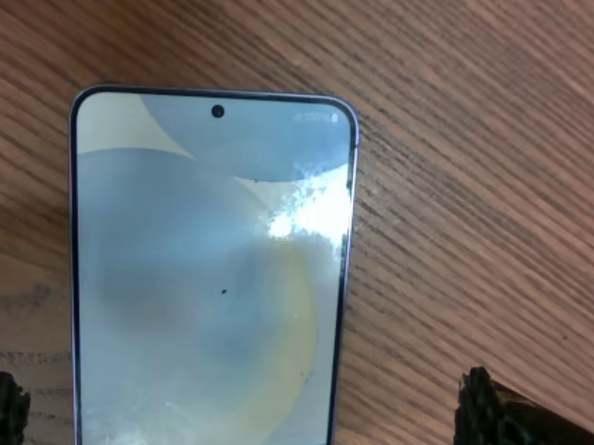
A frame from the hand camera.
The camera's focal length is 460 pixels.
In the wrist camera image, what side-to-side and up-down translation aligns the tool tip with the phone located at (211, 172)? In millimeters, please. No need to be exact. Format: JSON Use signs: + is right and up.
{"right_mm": -8, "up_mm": 33}
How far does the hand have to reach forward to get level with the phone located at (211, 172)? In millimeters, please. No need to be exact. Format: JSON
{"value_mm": 47}
